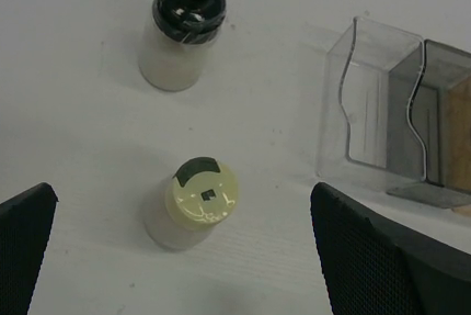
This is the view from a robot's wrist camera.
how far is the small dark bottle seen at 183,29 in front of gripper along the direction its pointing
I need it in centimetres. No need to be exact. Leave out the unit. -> 20
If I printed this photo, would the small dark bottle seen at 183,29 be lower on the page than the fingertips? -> no
